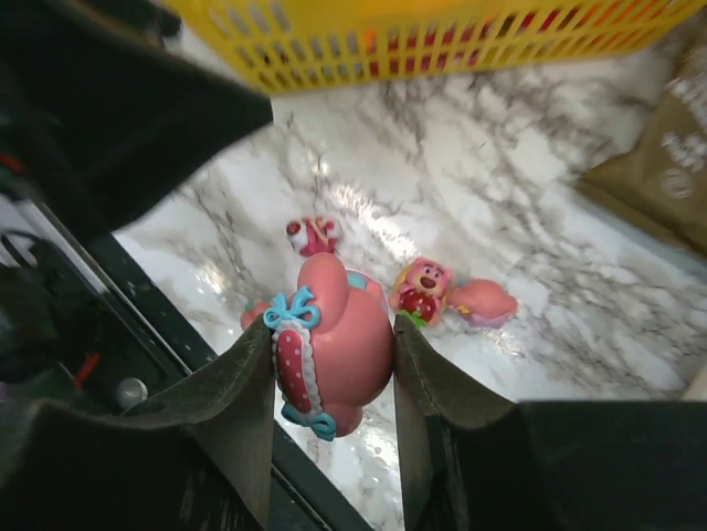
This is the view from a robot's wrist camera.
Of the point at <137, 187> and the point at <471, 260>, the more distant from the viewpoint is the point at <471, 260>.
In this image, the depth of the point at <458, 68> is roughly 41 cm.
Relative to the camera, the point at <600, 91> is deeper than the point at <63, 487> by 38 cm.
Of the two, the point at <277, 32> and the point at <370, 63>, the one nearest the camera is the point at <277, 32>.
Measured in 3D, the distance from the point at <458, 68> to the point at <63, 487> is 45 cm.
